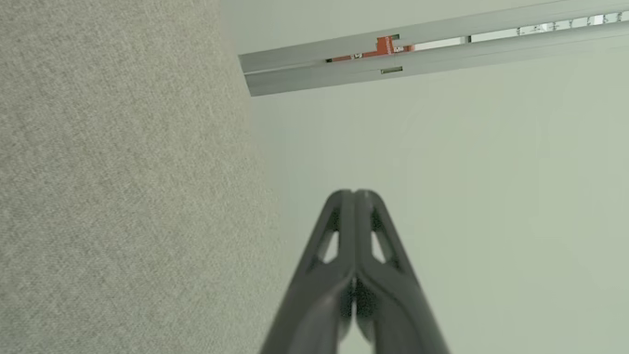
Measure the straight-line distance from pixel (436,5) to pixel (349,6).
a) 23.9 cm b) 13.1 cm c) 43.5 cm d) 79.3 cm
b) 13.1 cm
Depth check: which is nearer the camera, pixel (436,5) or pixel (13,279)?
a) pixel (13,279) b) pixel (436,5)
a) pixel (13,279)
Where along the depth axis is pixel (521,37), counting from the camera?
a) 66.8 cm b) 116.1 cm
a) 66.8 cm
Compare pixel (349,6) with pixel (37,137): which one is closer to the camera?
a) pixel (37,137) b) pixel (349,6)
a) pixel (37,137)
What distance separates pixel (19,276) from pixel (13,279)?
0.2 cm
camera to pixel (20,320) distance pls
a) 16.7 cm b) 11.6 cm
a) 16.7 cm
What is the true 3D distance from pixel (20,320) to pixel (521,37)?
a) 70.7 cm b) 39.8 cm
a) 70.7 cm
